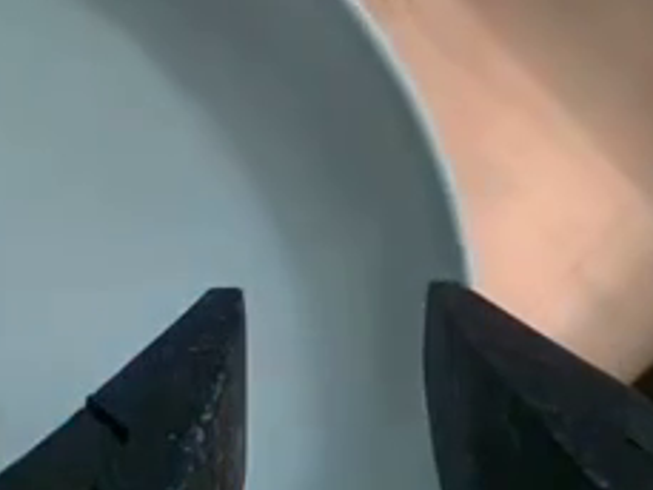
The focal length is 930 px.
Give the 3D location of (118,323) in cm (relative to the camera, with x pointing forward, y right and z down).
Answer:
(15.3, -3.5, 1.3)

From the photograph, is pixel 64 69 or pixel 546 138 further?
pixel 546 138

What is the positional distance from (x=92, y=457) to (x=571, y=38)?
0.113 meters

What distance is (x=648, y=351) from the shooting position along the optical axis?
0.177 meters

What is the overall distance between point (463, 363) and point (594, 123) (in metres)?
0.080

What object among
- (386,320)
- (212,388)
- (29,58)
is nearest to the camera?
(212,388)

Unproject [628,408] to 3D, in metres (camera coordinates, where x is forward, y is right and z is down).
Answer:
(0.078, 0.024, 0.013)

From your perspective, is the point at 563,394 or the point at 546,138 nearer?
the point at 563,394

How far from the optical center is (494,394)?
8.4 cm

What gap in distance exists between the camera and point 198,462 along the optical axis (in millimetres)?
67

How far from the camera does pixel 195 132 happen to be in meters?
0.145

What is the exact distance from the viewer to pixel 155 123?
0.469 ft

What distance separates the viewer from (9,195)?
0.467 ft

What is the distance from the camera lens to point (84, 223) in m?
0.146

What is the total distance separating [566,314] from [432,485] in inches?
1.53

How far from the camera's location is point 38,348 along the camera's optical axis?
15.2 centimetres

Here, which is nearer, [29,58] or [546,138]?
[29,58]

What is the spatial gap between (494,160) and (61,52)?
7.3cm

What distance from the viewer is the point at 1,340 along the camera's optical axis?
150 millimetres

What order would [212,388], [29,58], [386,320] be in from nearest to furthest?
1. [212,388]
2. [29,58]
3. [386,320]

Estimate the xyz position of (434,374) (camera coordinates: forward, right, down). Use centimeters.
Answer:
(10.0, 1.1, 1.3)

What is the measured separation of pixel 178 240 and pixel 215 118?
21 millimetres
